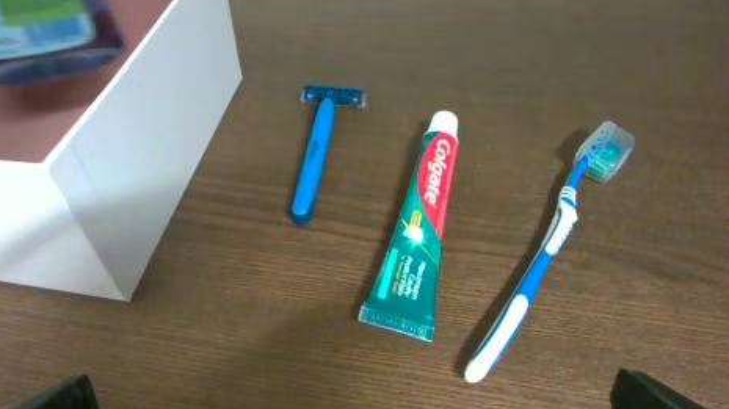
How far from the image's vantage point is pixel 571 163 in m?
0.313

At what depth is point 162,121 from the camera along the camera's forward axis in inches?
10.04

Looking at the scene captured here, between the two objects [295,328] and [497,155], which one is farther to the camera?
[497,155]

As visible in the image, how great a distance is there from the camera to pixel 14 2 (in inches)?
8.91

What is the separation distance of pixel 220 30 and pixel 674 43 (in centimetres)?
34.3

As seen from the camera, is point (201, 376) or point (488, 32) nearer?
point (201, 376)

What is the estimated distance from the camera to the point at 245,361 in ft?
0.733

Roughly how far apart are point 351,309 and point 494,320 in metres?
0.067

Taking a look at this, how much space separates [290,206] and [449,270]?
3.71 inches

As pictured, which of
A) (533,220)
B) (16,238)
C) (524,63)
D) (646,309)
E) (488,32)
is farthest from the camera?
(488,32)

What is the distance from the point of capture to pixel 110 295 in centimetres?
24.0

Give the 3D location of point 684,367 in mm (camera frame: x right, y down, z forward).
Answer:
(141, 72, 227)

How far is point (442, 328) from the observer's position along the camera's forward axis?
238 millimetres

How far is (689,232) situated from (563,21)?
22.2 cm

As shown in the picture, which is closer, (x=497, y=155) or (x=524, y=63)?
(x=497, y=155)

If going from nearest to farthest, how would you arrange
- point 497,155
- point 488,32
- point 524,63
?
point 497,155 < point 524,63 < point 488,32

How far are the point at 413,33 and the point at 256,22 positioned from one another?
0.129m

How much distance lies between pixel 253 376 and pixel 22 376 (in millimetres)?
103

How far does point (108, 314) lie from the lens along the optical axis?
237 mm

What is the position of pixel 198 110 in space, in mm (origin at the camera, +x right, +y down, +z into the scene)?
(-99, -56, 298)

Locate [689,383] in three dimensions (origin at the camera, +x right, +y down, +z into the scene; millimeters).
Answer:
(140, 77, 222)

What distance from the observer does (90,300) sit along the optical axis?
24.2cm

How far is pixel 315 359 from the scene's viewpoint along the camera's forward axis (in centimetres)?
22.5
